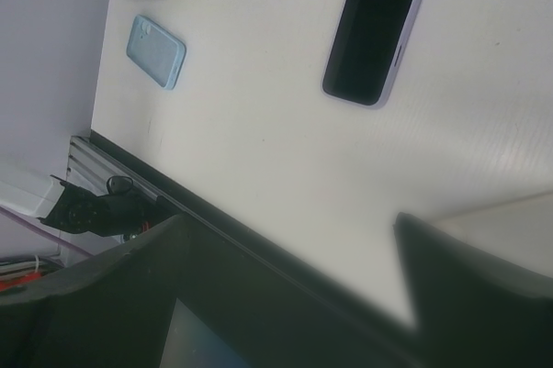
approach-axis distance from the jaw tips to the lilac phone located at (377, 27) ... 9.5 inches
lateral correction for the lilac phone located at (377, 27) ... right: 3.1 inches
